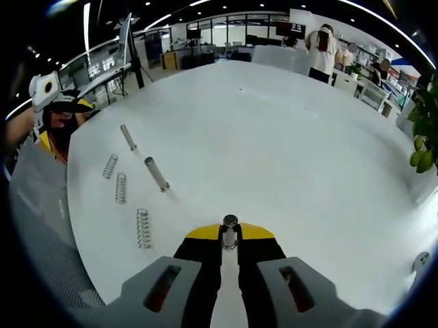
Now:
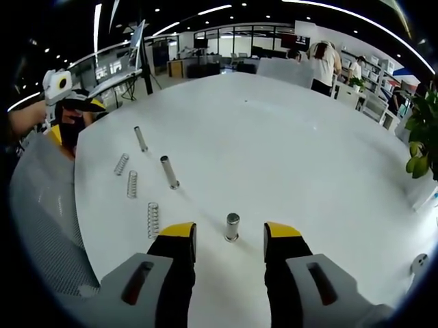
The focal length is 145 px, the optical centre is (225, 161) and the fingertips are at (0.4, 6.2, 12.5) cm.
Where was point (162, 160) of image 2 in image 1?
[147, 162]
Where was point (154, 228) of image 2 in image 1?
[144, 237]
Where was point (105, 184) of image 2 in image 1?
[96, 188]
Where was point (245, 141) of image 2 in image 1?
[240, 133]
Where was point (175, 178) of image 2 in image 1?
[164, 180]
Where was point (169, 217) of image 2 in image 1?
[160, 224]
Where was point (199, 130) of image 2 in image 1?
[190, 123]
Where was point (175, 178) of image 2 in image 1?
[164, 179]
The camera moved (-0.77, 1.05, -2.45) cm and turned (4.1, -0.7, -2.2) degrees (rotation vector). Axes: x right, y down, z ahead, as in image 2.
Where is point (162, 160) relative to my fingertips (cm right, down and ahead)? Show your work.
Match in image 1: (147, 162)
Lens distortion: too large to triangulate
Depth ~ 17.8 cm
Right of the camera ~ -8.2 cm
Down from the camera ~ -0.1 cm
From the fingertips = (right, down, depth) - fingertips = (-8.2, -0.1, 17.8) - (0.4, 6.2, 12.5) = (-8.6, -6.3, 5.3) cm
Between the fingers? no
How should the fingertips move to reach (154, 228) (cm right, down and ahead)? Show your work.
Match in image 1: (144, 237)
Lens distortion: too large to triangulate
Depth ~ 16.3 cm
Right of the camera ~ -9.5 cm
Down from the camera ~ 9.1 cm
From the fingertips = (right, down, depth) - fingertips = (-9.5, 9.1, 16.3) - (0.4, 6.2, 12.5) = (-9.9, 2.9, 3.8) cm
Between the fingers? no
